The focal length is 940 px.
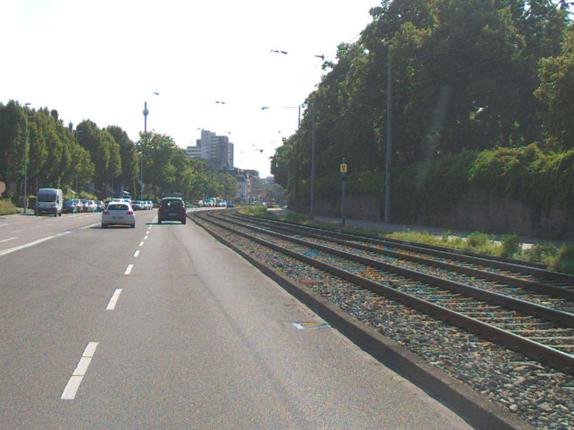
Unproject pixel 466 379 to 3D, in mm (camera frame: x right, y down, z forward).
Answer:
(1485, 1298, 7934)

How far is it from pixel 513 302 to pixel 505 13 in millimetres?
42664

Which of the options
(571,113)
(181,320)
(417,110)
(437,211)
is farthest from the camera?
(417,110)

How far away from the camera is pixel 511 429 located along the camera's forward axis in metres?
6.35

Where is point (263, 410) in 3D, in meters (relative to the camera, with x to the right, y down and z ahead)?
(-0.18, 1.37, 6.94)

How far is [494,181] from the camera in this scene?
134ft

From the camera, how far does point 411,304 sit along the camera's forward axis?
47.6ft

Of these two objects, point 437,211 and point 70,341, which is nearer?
point 70,341

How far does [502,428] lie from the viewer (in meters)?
6.62

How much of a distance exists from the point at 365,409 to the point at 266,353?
254cm

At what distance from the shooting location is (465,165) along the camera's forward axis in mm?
44798

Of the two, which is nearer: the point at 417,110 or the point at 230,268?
the point at 230,268

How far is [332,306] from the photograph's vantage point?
13.0 m

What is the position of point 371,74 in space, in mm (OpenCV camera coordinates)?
(6325, -10095, 71080)

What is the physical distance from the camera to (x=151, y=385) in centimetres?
769

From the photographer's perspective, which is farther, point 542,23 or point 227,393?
point 542,23

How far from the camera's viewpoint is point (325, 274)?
19951 millimetres

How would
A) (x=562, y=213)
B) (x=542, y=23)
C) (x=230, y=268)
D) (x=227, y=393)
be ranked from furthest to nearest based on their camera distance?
(x=542, y=23) > (x=562, y=213) > (x=230, y=268) > (x=227, y=393)

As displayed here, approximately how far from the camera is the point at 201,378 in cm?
818

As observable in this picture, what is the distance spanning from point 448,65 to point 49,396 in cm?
5081

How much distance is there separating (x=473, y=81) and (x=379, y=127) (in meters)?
17.1

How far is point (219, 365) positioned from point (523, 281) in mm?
10885

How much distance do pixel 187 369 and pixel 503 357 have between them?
126 inches
